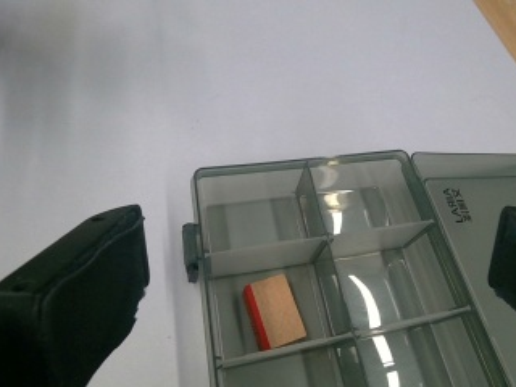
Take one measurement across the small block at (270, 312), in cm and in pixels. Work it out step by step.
True span ~ 2.5 cm
Edge pixels: (251, 319), (295, 304)
Span in pixels = sqrt((295 - 251)**2 + (319 - 304)**2) = 46 px
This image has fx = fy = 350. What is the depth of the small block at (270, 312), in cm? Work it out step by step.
Distance = focal length * true span / span in pixels = 350 * 2.5 / 46 = 19.0 cm
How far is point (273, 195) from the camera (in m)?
0.233
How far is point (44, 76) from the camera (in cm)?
25.4
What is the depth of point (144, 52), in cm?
28.0
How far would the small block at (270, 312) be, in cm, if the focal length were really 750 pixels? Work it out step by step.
Distance = focal length * true span / span in pixels = 750 * 2.5 / 46 = 40.8 cm
